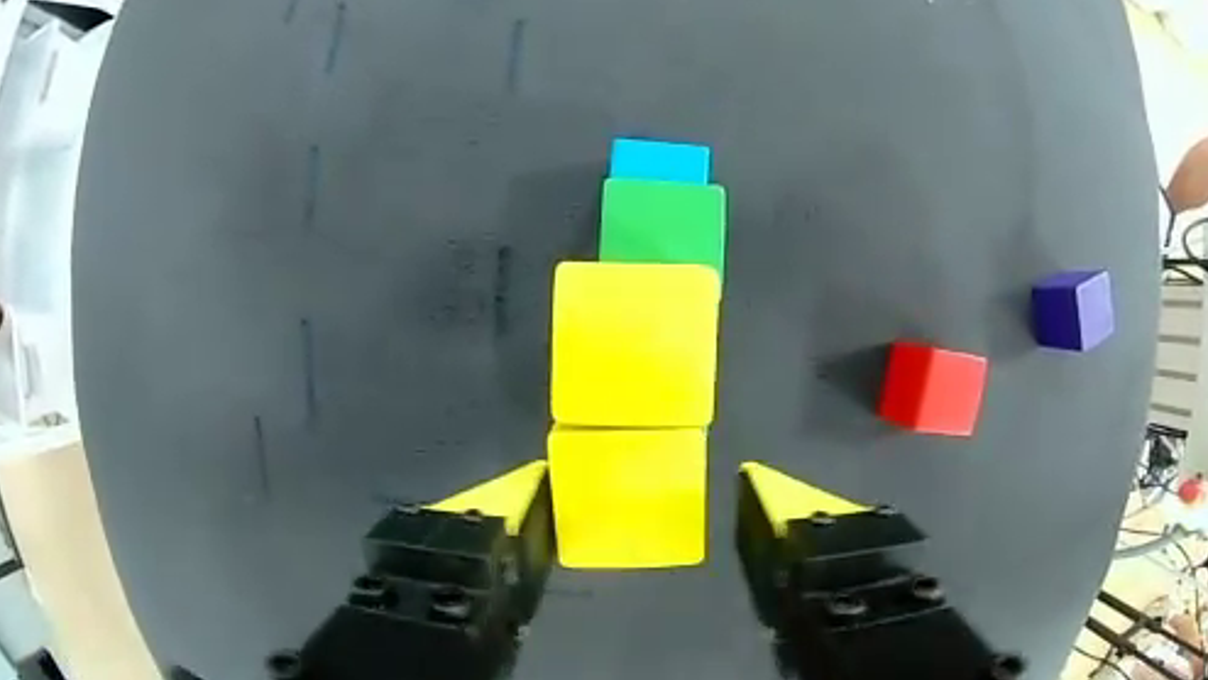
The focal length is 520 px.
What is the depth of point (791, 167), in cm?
18.7
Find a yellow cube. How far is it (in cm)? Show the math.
Position in the image: (634, 326)
Edges: (634, 262), (634, 426)
Size in the image = 426 - 262 = 164 px
Real size: about 3.1 cm
Distance from the camera = focal length * real size / size in the image = 520 * 3.1 / 164 = 9.8 cm
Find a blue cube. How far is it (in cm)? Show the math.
Position in the image: (634, 155)
Edges: (613, 157), (708, 164)
Size in the image = sqrt((708 - 613)^2 + (164 - 157)^2) = 95 px
Real size: about 2.9 cm
Distance from the camera = focal length * real size / size in the image = 520 * 2.9 / 95 = 15.9 cm
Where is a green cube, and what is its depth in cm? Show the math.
Position in the image: (656, 221)
Edges: (603, 221), (725, 230)
Size in the image = sqrt((725 - 603)^2 + (230 - 221)^2) = 122 px
Real size: about 3.0 cm
Distance from the camera = focal length * real size / size in the image = 520 * 3.0 / 122 = 12.8 cm
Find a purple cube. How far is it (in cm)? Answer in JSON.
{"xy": [1074, 314], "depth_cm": 16.6}
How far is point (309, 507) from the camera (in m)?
0.171
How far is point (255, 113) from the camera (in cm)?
17.4
